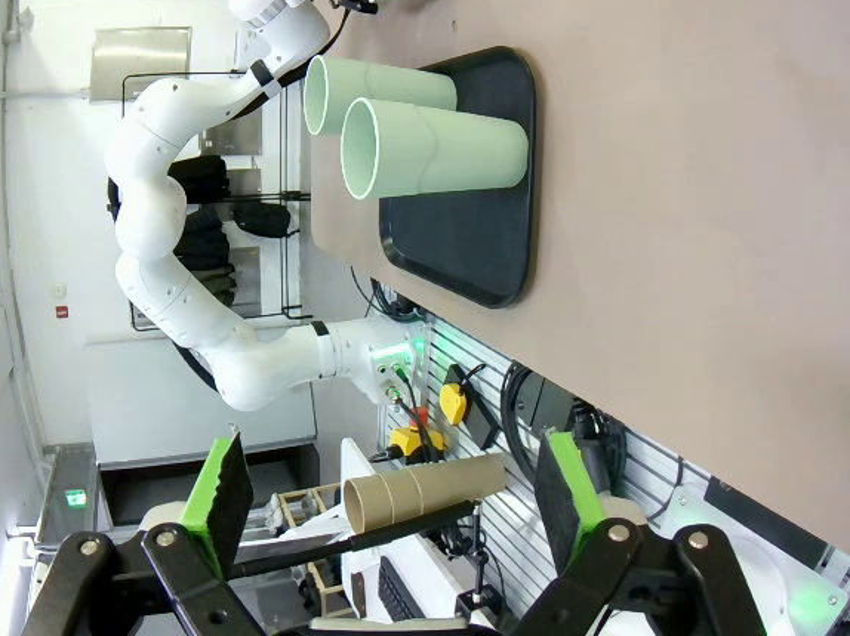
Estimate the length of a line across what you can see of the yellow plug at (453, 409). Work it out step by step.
Physical size: about 7.0 cm
Edges: (453, 383), (453, 425)
Size in the image = 425 - 383 = 42 px
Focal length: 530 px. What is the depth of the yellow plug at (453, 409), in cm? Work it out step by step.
Distance = focal length * physical size / size in the image = 530 * 7.0 / 42 = 88.3 cm
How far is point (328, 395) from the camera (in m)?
4.251
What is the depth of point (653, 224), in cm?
35.1
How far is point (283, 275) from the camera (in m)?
4.397
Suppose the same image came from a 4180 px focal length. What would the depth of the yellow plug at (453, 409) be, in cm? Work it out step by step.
Distance = focal length * physical size / size in the image = 4180 * 7.0 / 42 = 696.7 cm
